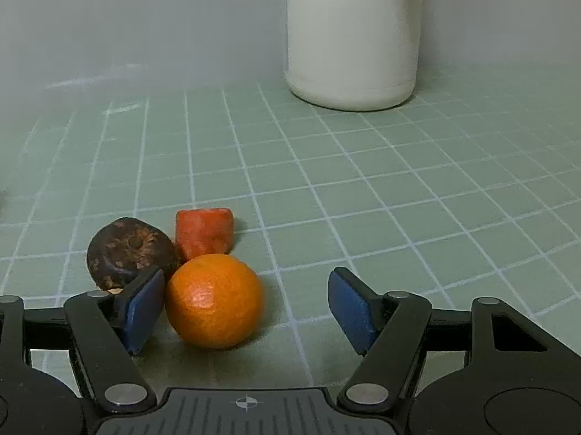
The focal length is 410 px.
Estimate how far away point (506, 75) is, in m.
0.430
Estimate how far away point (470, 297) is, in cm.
16.8
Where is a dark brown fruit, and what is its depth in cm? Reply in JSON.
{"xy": [126, 247], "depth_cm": 17.9}
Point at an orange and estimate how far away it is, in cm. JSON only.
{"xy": [212, 296], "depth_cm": 14.5}
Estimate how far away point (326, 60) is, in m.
0.330
